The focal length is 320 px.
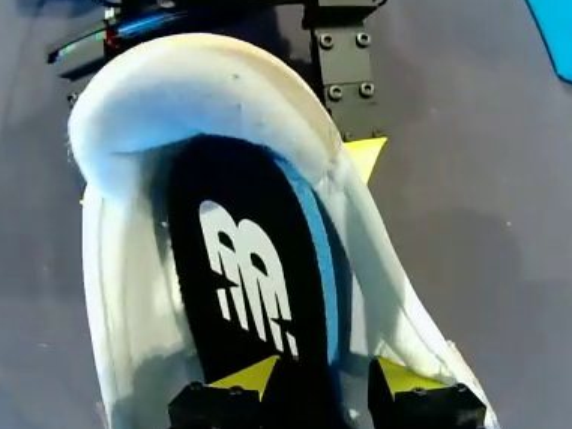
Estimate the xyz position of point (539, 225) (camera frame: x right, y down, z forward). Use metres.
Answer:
(0.170, 0.004, 0.164)

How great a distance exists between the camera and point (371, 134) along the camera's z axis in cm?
10.9

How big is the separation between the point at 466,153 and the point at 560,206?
0.309 ft

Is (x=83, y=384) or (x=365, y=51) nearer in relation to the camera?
(x=365, y=51)

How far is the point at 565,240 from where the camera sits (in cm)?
16.4

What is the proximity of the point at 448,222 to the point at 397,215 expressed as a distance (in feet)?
0.106

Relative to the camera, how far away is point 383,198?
0.532 ft

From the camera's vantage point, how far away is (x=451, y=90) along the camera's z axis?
0.551 feet

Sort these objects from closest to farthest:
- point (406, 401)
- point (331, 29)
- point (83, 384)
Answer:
point (406, 401) → point (331, 29) → point (83, 384)

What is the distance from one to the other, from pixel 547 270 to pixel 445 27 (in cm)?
18.6

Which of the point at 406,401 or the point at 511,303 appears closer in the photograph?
the point at 406,401

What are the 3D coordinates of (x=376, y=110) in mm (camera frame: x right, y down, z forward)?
(32, -39, 109)

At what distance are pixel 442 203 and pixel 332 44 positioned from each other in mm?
109

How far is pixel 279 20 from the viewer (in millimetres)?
169

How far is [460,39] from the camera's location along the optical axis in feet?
0.562

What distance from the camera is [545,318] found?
16.0 centimetres

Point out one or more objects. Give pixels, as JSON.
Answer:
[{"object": "dark insole", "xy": [249, 281]}]

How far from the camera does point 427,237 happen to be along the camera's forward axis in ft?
0.529
